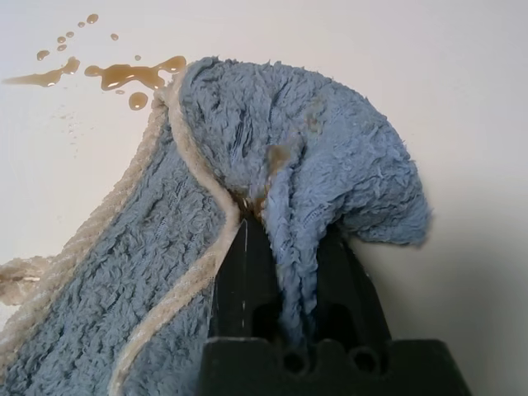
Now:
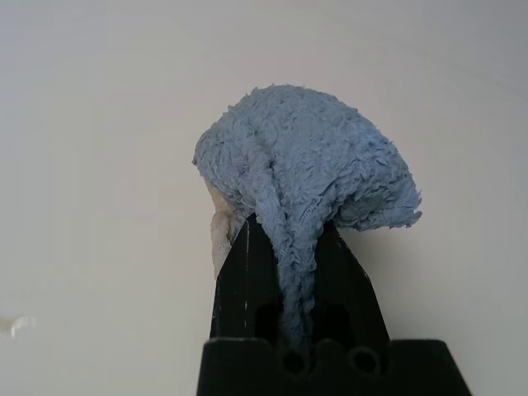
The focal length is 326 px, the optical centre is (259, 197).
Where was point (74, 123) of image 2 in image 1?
out of view
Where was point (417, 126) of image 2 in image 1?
out of view
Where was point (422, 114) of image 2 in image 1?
out of view
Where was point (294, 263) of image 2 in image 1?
moved
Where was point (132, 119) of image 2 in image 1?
out of view
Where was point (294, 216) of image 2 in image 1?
moved
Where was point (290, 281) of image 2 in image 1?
moved
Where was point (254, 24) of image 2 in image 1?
out of view
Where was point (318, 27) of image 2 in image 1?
out of view
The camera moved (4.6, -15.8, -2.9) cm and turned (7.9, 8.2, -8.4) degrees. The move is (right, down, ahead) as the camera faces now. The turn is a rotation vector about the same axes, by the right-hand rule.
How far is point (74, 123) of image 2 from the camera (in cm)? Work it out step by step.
Match in image 1: out of view, so can't triangulate
Depth by eye ≈ 28.0 cm
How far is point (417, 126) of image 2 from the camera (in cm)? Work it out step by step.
Match in image 1: out of view, so can't triangulate
Depth by eye ≈ 28.7 cm
